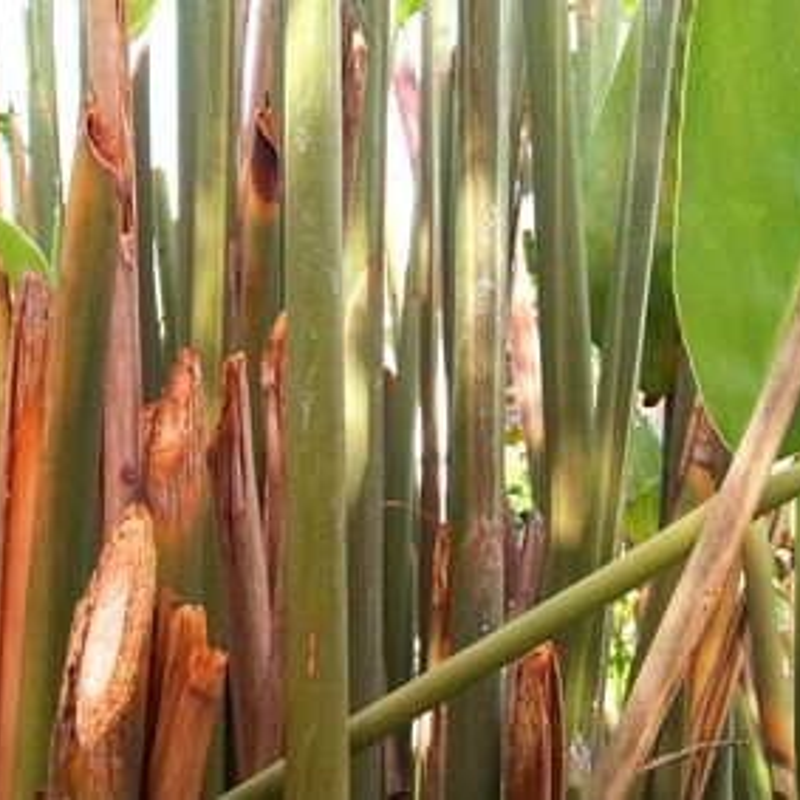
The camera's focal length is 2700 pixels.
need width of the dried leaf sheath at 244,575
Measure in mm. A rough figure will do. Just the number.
18
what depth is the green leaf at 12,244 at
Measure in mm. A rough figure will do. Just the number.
1201
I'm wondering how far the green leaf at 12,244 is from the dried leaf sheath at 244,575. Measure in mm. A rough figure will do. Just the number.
180
